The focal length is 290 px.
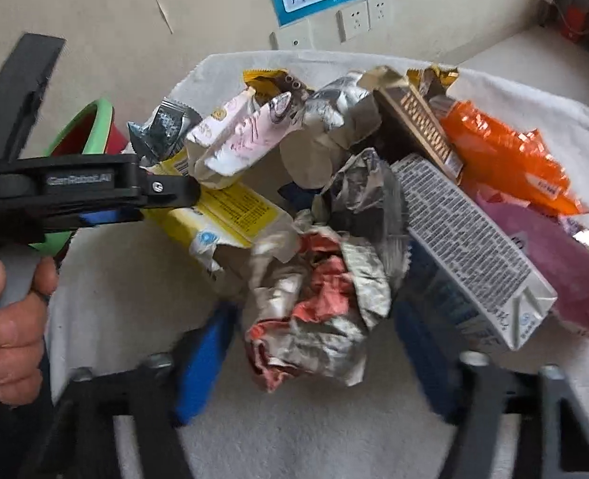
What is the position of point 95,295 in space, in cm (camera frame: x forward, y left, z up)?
(21.2, 17.9, -5.1)

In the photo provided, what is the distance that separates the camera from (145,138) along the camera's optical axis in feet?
0.736

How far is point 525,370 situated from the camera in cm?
12.2

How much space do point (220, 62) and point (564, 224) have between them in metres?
0.402

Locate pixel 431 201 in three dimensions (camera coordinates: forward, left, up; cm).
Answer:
(12.8, -6.6, 1.8)

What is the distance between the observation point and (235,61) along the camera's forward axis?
0.316 meters

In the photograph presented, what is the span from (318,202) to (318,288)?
2.00 inches

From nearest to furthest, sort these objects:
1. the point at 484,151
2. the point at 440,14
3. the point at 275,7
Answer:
1. the point at 484,151
2. the point at 275,7
3. the point at 440,14

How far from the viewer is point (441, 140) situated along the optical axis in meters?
0.140

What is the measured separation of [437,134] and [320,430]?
18.0 centimetres

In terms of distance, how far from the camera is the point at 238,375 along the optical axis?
0.164m

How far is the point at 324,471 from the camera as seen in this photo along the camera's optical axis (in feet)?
0.421

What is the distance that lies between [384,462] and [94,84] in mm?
580

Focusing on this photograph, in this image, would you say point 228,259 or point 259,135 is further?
point 259,135

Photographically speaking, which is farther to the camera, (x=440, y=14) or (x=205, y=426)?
(x=440, y=14)

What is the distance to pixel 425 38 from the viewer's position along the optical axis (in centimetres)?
68.5

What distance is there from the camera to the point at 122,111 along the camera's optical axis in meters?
0.413

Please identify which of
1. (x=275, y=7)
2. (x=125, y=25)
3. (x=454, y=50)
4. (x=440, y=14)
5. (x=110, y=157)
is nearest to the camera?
(x=110, y=157)

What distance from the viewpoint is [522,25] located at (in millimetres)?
906

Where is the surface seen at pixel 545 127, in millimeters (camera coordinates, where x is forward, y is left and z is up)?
(181, -237, 105)

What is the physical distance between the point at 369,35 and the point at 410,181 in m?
0.676

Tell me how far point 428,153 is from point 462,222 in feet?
0.138

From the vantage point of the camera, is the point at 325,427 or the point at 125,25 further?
the point at 125,25
